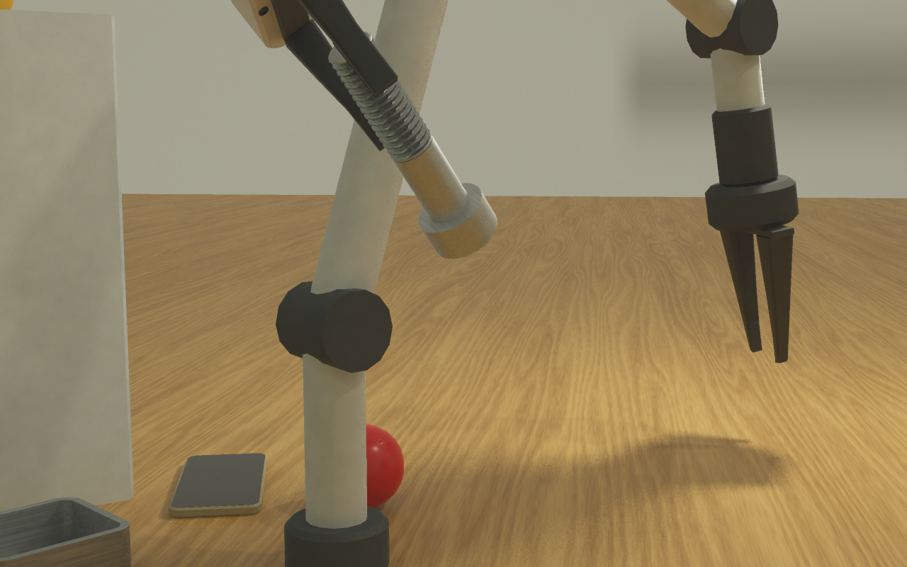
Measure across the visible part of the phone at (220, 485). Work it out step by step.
Real size ≈ 6.9 cm
Endpoints: (175, 487), (264, 484)
Apparent size = sqrt((264 - 175)^2 + (487 - 484)^2) = 89 px
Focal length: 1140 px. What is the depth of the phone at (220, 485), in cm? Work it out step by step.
Distance from the camera = focal length * real size / apparent size = 1140 * 6.9 / 89 = 88.4 cm
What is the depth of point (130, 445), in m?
0.900
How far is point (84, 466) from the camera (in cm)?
87.9
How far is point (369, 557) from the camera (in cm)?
72.9
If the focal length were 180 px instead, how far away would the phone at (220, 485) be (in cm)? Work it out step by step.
Distance from the camera = focal length * real size / apparent size = 180 * 6.9 / 89 = 14.0 cm
